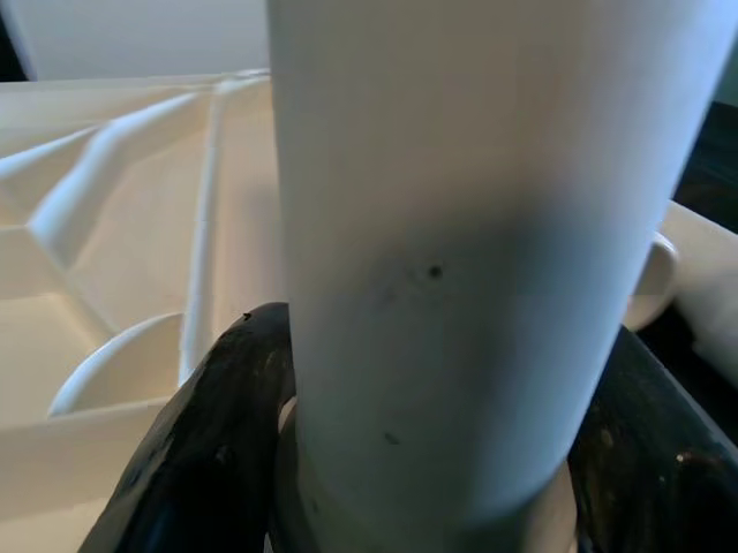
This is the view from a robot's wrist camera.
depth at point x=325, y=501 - 6 centimetres
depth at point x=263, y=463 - 6 centimetres
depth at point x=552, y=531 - 6 centimetres
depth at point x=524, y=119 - 5 centimetres
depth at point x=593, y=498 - 6 centimetres
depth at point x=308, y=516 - 6 centimetres
